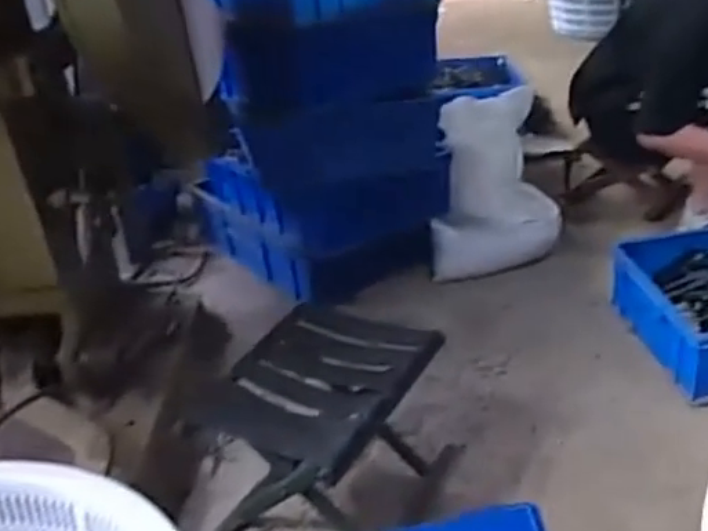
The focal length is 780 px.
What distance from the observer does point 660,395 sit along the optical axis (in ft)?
4.299

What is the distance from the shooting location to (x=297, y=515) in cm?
122.7

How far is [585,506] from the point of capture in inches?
45.58

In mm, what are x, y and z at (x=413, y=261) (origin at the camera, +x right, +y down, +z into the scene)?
(132, -9, 1701)

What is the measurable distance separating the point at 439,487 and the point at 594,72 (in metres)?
1.098

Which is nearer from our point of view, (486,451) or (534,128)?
(486,451)

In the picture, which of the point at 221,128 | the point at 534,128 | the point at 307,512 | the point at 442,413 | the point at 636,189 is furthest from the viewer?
the point at 534,128

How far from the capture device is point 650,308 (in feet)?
4.409

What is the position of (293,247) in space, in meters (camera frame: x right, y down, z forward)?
(-0.122, -0.038, 1.653)

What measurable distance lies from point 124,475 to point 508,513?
55.1 centimetres

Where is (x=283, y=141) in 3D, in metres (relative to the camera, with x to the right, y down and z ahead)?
(-0.132, -0.241, 1.529)

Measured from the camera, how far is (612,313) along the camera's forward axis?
1.512 metres

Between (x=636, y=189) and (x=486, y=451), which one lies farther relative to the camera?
(x=636, y=189)

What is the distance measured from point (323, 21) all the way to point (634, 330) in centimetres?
81.1

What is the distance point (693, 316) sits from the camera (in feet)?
4.553

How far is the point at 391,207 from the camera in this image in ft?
5.396

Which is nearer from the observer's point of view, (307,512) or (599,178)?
(307,512)

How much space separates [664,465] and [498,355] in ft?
1.282

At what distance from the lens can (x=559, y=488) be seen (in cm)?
119.3

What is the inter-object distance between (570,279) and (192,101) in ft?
2.827

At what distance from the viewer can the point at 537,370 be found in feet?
4.693

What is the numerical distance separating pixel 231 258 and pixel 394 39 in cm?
67.3

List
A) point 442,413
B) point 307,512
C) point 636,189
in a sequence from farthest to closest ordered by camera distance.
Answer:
point 636,189 > point 442,413 > point 307,512
